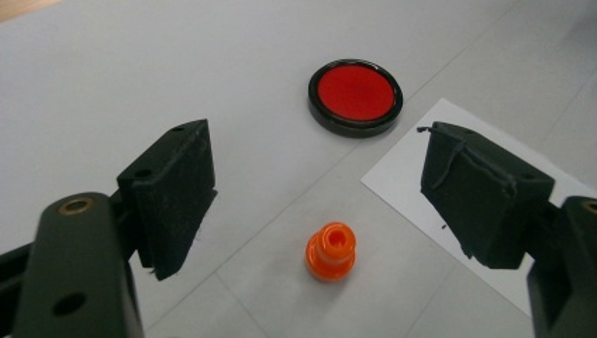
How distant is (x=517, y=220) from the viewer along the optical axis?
0.075 m

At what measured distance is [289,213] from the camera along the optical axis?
18.3 cm

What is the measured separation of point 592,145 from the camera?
0.721 feet

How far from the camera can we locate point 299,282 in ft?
0.535

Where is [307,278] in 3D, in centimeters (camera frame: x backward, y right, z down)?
(-16.4, 0.5, 5.9)

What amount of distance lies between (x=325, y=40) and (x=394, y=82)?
80 millimetres

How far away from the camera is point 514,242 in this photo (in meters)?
0.078

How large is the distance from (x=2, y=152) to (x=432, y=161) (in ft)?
0.834

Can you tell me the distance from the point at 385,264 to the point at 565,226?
0.112 metres

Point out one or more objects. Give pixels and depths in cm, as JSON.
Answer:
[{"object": "small orange peg", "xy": [330, 251], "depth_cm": 13.8}, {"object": "red disc", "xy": [355, 96], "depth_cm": 21.9}]

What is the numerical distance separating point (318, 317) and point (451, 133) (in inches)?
4.38

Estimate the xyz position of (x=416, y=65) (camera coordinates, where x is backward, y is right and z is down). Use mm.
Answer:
(-256, 99, -87)

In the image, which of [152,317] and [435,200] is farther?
[152,317]

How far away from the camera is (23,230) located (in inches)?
6.71

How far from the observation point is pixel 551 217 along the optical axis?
2.88 inches

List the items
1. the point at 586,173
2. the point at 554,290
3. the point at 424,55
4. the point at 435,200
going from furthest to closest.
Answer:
the point at 424,55
the point at 586,173
the point at 435,200
the point at 554,290

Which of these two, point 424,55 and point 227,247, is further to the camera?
point 424,55

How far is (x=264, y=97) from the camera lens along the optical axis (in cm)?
23.0
